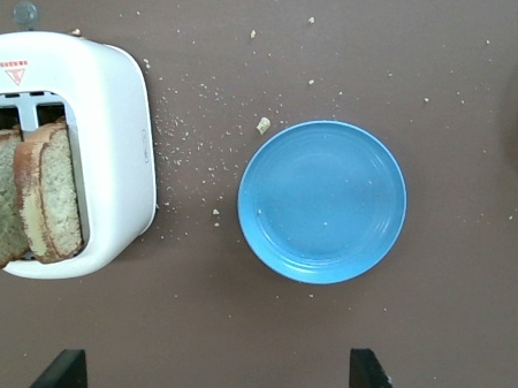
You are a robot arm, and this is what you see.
- What lateral offset separates the blue plate seen at (321, 190) from the gripper's fingertips?
- right: 3.9 inches
- What lateral offset separates the red warning triangle label seen at (17, 73) from the gripper's fingertips?
- left: 7.2 inches
- Along the approach axis only, how far from the fingertips to the red warning triangle label seen at (17, 73)?
- approx. 8.7 inches
- How much further along its pointing direction must the tool tip go to reach the level of the blue plate seen at (321, 190)?
- approx. 14.9 inches
